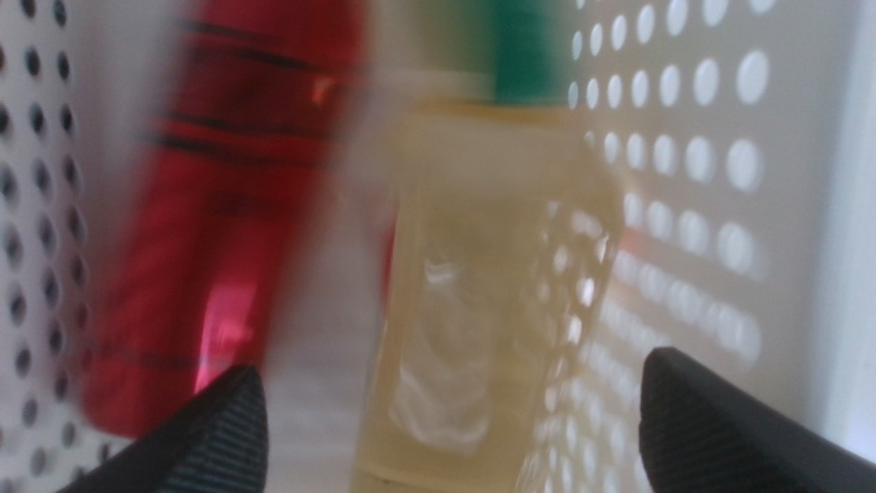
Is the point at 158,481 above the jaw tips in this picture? no
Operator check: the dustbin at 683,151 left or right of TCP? right
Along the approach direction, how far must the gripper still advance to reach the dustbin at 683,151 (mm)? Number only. 116
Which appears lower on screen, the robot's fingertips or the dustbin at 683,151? the robot's fingertips
